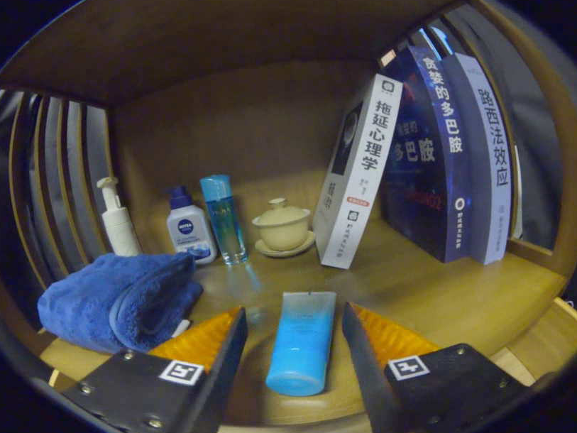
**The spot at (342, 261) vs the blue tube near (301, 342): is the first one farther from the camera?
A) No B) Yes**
B

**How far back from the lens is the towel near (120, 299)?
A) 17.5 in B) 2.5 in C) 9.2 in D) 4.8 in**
D

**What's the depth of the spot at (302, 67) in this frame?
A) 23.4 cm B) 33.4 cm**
B

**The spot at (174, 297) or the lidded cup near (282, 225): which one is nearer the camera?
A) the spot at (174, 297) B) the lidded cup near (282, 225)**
A

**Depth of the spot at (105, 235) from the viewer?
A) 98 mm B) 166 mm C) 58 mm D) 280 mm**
D

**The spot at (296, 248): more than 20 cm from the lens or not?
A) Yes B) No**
A

